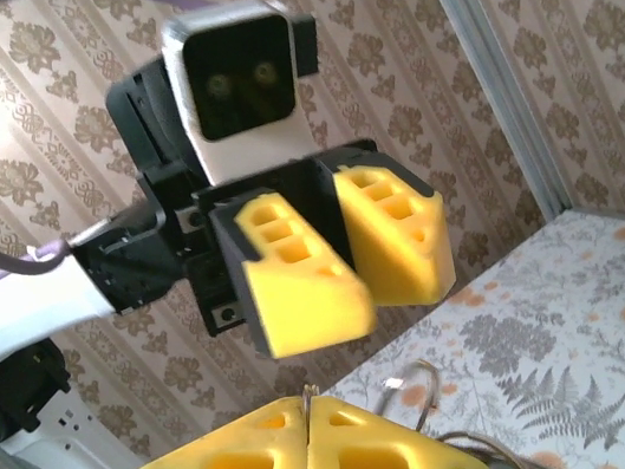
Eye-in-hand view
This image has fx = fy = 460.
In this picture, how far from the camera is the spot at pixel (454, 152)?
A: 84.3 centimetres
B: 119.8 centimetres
A
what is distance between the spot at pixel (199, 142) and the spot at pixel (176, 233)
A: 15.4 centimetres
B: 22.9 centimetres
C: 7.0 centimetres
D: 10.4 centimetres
D
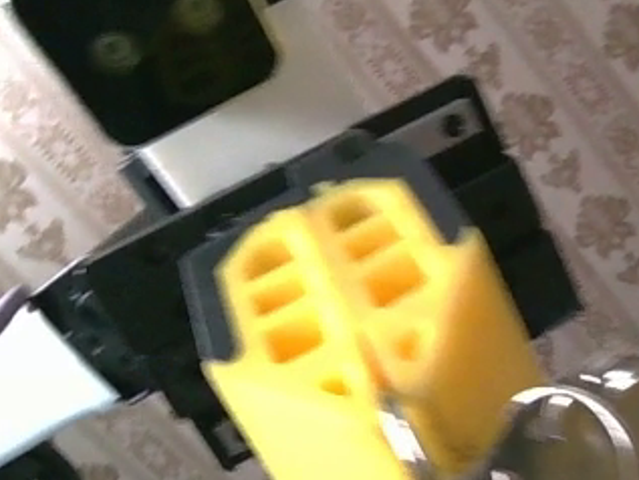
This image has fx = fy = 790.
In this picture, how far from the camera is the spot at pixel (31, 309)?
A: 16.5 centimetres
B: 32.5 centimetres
B
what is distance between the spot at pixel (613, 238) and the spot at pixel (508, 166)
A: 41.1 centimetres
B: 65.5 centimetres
B
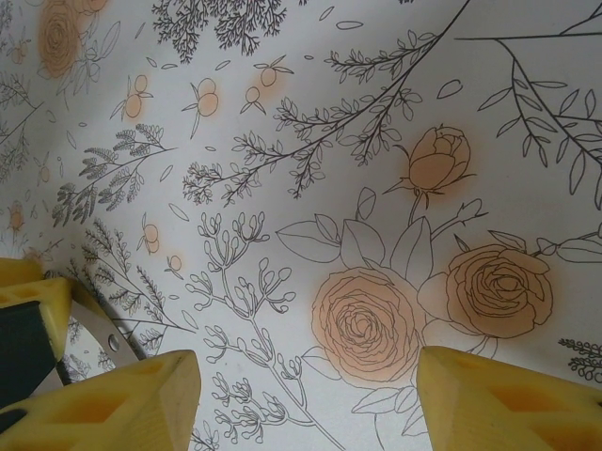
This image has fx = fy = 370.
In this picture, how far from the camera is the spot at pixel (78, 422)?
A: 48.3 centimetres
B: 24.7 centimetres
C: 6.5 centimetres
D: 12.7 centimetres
C
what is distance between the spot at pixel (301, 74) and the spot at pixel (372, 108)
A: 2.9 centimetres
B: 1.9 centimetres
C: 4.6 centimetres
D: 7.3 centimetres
A
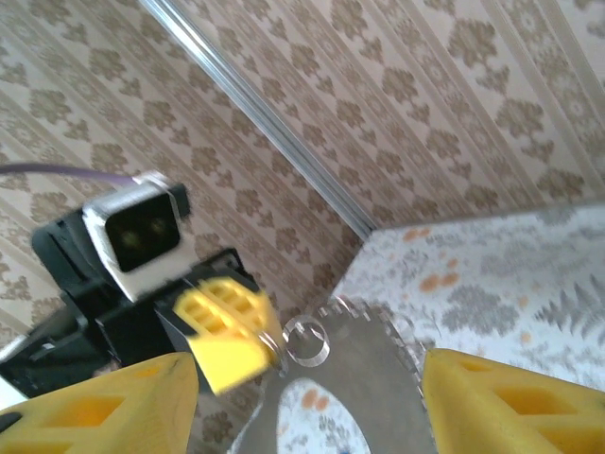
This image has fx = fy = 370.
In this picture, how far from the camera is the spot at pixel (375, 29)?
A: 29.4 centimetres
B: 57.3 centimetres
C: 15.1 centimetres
B
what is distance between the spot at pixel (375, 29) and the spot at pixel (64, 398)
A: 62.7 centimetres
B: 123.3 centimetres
A
